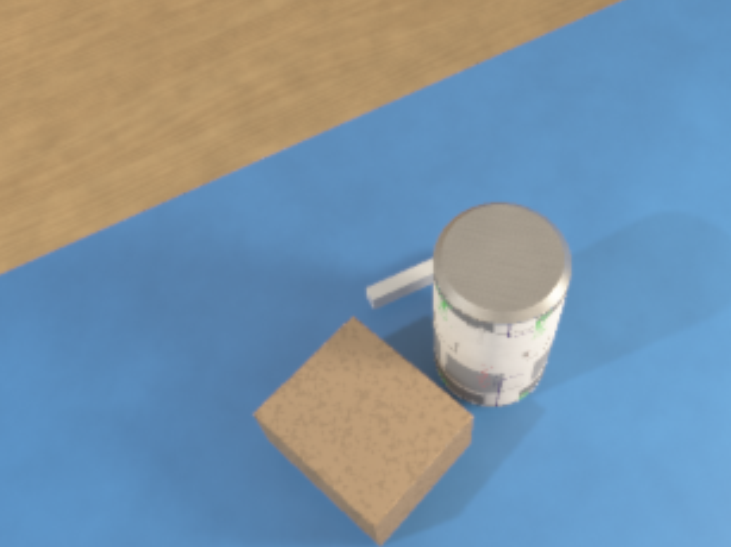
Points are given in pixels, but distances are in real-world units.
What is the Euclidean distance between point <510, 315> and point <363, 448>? 0.109 metres
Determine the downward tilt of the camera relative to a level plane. 62°
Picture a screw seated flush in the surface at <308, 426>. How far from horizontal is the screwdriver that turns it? 90°
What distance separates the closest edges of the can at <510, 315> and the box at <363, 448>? 0.015 metres
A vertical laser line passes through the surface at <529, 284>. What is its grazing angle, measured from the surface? 90°
